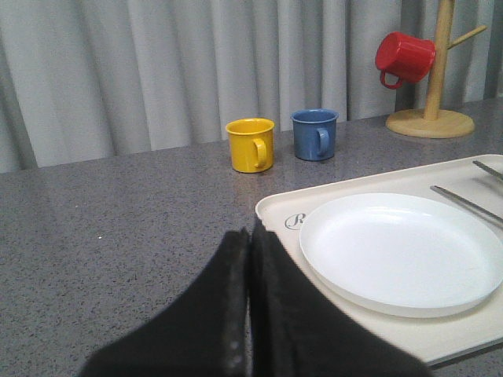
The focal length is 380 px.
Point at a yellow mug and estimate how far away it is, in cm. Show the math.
Position in the image: (250, 135)
Opposite edges: (229, 145), (273, 145)
Apparent span = 273 - 229 = 44 px
Real span ~ 6.8 cm
Distance = focal length * real span / apparent span = 380 * 6.8 / 44 = 58.7 cm
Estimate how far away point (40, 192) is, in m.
0.604
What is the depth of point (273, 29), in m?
0.731
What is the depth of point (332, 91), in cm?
79.4
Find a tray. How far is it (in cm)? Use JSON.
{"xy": [441, 339], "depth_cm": 29.3}
